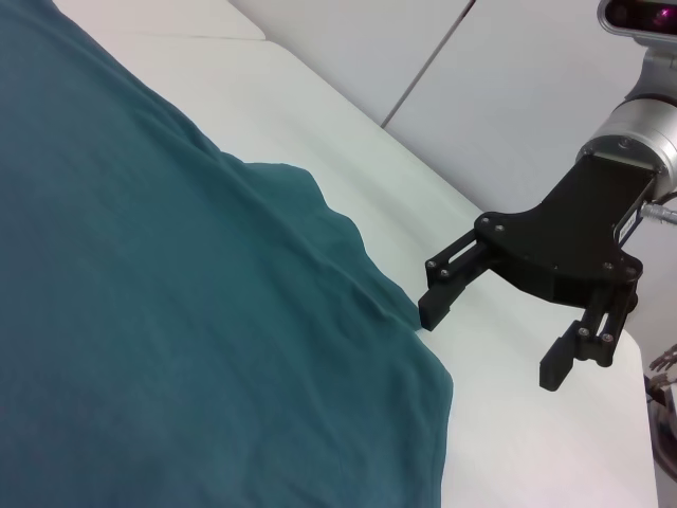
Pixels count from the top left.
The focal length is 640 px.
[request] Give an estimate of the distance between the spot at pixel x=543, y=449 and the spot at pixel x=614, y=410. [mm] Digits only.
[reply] 159
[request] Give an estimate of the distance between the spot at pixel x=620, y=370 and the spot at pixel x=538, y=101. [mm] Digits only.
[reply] 314
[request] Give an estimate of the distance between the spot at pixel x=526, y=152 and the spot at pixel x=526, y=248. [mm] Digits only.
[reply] 459
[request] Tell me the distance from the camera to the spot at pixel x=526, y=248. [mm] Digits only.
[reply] 348
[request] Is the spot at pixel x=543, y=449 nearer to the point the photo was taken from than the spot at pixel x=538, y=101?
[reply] yes
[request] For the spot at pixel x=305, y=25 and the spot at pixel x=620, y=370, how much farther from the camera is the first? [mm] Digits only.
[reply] 167
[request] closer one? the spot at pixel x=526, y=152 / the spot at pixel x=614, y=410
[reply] spot at pixel x=614, y=410
